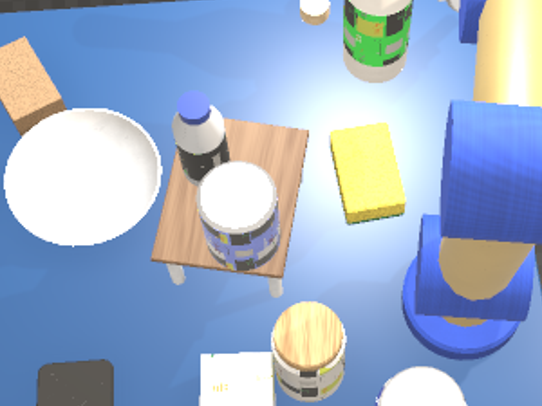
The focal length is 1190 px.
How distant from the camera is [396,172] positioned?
4.328 feet

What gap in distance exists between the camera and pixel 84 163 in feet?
4.523

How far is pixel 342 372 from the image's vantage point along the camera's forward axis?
1.235 meters

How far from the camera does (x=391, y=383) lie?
1.121 m

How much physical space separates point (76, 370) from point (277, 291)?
218 mm

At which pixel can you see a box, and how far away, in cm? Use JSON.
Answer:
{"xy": [22, 83], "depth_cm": 136.9}

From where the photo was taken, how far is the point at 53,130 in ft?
4.490

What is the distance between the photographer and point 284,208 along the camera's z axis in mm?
1242

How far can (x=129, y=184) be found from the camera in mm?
1365

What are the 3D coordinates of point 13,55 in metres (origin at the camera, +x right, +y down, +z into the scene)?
(-0.280, -0.164, 1.384)

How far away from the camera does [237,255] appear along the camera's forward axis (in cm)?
117.2

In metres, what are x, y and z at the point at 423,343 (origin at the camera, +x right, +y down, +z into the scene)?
(0.162, 0.151, 1.270)
